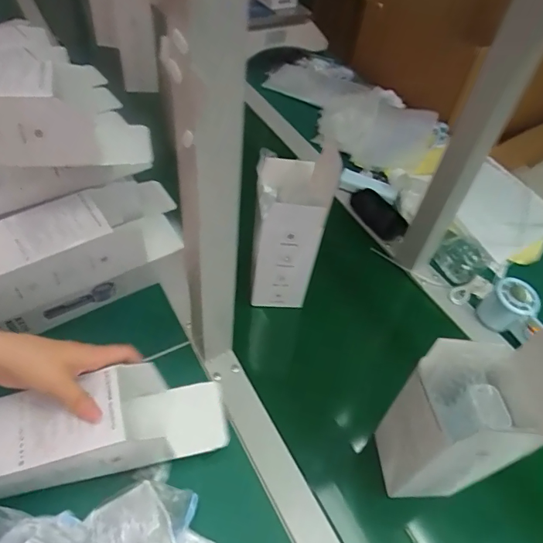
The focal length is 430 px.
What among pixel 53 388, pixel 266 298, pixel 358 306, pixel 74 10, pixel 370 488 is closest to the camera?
pixel 53 388

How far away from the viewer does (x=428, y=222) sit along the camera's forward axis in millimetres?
650

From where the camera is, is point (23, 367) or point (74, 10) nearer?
point (23, 367)

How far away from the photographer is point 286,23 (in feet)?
3.39

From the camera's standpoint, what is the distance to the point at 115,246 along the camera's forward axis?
1.653 feet

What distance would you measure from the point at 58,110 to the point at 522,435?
1.587ft

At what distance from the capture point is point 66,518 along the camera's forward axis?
1.238ft

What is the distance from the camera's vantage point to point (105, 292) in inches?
22.00

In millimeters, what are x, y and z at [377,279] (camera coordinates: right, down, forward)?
(171, 13, 697)

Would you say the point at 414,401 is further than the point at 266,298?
No

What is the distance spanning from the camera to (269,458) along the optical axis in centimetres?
48.3

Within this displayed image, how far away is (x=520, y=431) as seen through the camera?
32.7cm

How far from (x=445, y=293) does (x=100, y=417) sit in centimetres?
50.5

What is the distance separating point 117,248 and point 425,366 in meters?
0.36

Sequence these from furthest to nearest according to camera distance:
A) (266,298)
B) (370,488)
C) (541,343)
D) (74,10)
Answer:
(74,10), (370,488), (266,298), (541,343)

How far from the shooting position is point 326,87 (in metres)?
1.00

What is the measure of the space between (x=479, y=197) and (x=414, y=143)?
6.74 inches

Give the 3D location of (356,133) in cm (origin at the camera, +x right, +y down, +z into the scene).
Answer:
(16.9, -27.3, 86.0)

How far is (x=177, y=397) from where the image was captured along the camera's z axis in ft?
1.54

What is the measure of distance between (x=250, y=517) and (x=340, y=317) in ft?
1.22

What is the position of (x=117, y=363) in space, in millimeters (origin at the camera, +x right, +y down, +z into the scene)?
(-148, 89, 420)

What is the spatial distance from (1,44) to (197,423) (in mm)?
557

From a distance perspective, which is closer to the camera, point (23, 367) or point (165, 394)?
point (23, 367)
